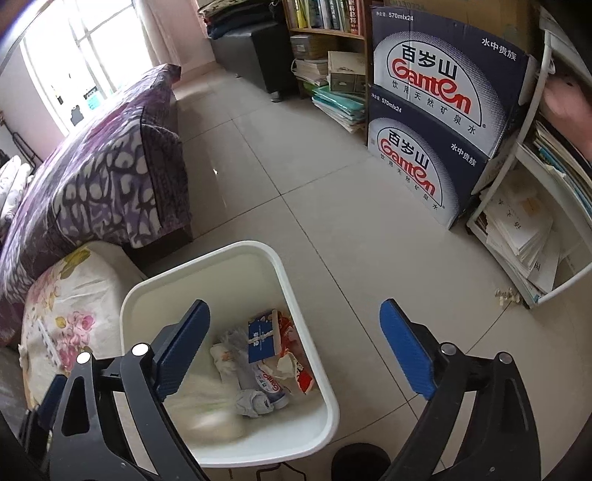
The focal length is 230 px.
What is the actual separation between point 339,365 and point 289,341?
11.5 centimetres

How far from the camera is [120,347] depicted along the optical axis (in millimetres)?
198

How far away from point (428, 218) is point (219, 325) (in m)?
0.542

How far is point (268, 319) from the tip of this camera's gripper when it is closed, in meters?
0.283

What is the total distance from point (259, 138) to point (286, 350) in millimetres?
739

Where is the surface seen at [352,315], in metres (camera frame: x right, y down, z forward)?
(0.114, 0.150, 0.438)

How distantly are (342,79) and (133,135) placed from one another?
57.3 cm

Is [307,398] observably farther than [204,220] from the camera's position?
No

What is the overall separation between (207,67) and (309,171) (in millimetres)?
1964

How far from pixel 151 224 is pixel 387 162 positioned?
24.82 inches

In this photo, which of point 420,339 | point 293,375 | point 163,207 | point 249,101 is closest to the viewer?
point 420,339

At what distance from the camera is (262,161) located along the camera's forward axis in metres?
0.717

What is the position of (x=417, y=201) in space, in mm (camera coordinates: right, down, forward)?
(328, -108, 548)

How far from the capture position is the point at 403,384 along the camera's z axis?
0.347m

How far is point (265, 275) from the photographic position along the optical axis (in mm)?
271

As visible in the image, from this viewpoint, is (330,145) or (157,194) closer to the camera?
(157,194)

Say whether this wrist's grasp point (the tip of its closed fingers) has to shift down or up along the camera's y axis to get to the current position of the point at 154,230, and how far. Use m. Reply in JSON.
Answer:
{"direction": "up", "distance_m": 0.058}

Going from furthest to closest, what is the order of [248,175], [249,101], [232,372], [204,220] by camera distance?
[249,101] > [248,175] > [204,220] > [232,372]

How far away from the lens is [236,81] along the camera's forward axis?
1263 mm

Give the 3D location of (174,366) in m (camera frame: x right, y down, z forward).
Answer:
(-0.046, 0.047, 0.068)

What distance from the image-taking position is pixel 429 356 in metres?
0.063

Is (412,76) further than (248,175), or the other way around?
(248,175)

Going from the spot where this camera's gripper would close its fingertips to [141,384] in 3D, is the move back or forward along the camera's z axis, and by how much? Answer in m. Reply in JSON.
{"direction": "back", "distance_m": 0.082}

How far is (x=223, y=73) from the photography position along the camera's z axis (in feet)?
4.872

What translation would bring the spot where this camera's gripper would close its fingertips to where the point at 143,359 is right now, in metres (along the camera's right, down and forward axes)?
(-0.055, 0.005, -0.070)

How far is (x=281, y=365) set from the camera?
33.3cm

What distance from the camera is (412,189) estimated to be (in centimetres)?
55.5
